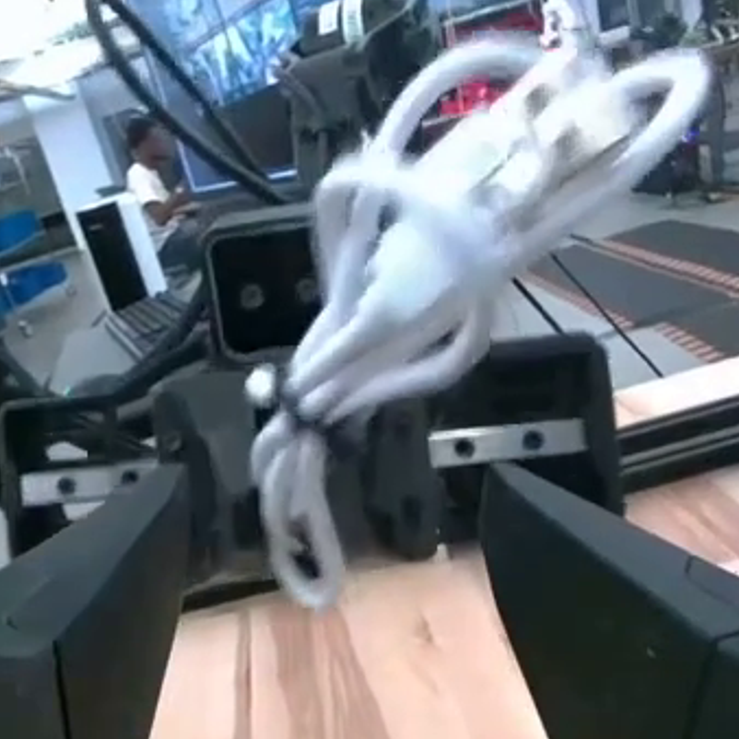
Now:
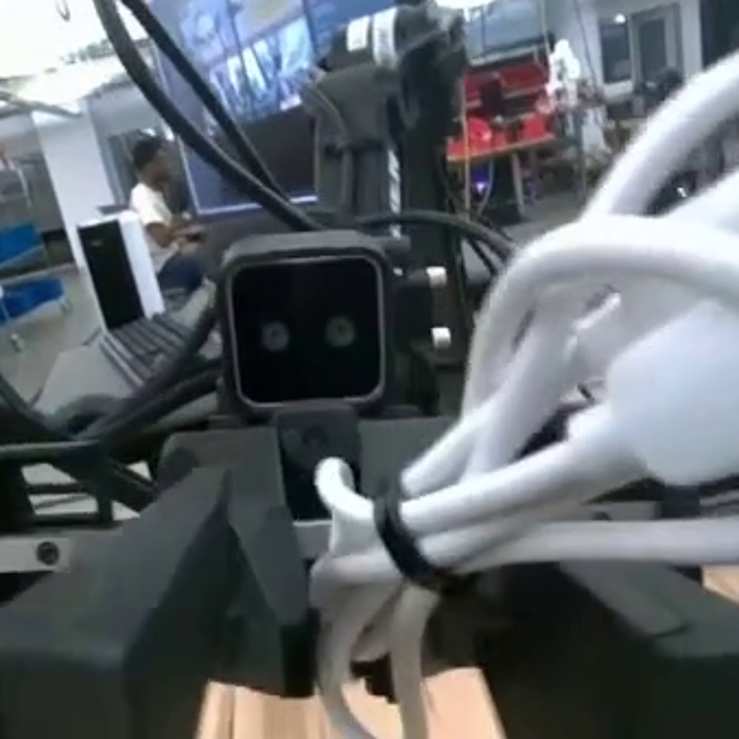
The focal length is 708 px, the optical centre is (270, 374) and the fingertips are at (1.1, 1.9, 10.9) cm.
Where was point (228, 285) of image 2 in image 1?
[207, 254]
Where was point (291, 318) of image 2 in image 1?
[265, 280]
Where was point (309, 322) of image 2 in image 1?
[281, 283]
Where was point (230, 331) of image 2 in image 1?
[212, 294]
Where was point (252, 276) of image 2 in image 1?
[228, 246]
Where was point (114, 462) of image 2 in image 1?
[124, 435]
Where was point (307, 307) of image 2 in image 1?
[278, 270]
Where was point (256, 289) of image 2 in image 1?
[233, 257]
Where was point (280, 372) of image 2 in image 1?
[257, 327]
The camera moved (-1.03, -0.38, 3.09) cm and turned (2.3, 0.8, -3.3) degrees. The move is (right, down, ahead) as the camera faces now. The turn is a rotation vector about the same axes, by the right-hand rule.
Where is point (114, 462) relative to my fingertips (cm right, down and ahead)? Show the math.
Same point in image 1: (124, 435)
Lens distortion: small
Without the rotation = (124, 435) rotated by (-2.3, -0.8, 3.3) degrees = (109, 455)
Disparity in y = 455 - 462 = -7 px, too small to triangulate
Depth ≈ 19.1 cm
Right of the camera = (x - centre x) · depth / focal length = (114 - 270) · 19.1 / 708 = -4.2 cm
Down from the camera = (y - centre y) · depth / focal length = (462 - 374) · 19.1 / 708 = 2.4 cm
From the fingertips = (right, down, depth) - fingertips = (-4.2, 2.4, 19.1) - (1.1, 1.9, 10.9) = (-5.3, 0.5, 8.2) cm
Would closing now pinch that exact spot? no
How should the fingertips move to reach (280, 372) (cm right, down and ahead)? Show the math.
Same point in image 1: (257, 327)
Lens distortion: small
Without the rotation = (257, 327) rotated by (-2.3, -0.8, 3.3) degrees = (249, 355)
Disparity in x = 249 - 280 = -31 px
Pixels from centre = 249 - 270 = -21 px
Depth = (focal length · move right - pixels from centre · move ahead) / disparity = (708 · (-1.03) - (-21) · 3.09) / (-31) = (-729.24 - (-64.89)) / (-31) = -664.35 / (-31) = 21.4 cm
Right of the camera = (x - centre x) · depth / focal length = (280 - 270) · 21.4 / 708 = 0.3 cm
Down from the camera = (y - centre y) · depth / focal length = (372 - 374) · 21.4 / 708 = -0.1 cm
From the fingertips = (right, down, depth) - fingertips = (0.3, -0.1, 21.4) - (1.1, 1.9, 10.9) = (-0.8, -2.0, 10.5) cm
Would closing now pinch that exact spot? no
